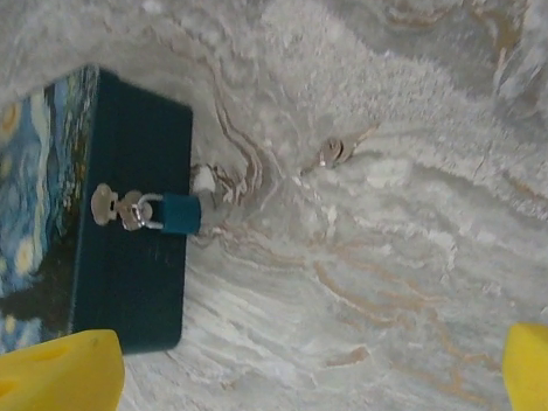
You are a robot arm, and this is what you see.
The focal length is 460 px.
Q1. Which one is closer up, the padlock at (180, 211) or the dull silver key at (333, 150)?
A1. dull silver key

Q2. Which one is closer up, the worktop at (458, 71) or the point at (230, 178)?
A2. worktop at (458, 71)

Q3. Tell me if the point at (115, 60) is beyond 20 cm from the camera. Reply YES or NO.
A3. YES

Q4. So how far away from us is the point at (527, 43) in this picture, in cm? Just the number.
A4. 18.8

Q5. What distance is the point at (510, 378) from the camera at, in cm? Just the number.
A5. 9.2

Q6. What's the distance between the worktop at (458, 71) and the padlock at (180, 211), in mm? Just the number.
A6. 180

